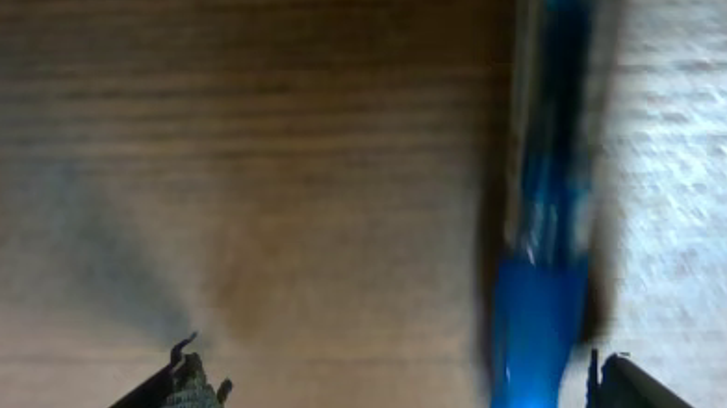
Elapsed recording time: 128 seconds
Input: Is the spot at pixel (344, 178) more distant from the camera than 4 cm? Yes or no?
Output: Yes.
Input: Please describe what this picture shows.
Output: The picture shows a blurry close-up of a slender, partly transparent object with a blue end on a wood-grained surface, with a pale, shiny area to the right and dark, ragged gripper tips at the lower edge.
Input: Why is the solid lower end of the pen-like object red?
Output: The solid lower end of the pen-like object is not red; it is blue.
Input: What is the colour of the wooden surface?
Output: Brown
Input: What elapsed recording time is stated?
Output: The stated elapsed recording time is 128 seconds.
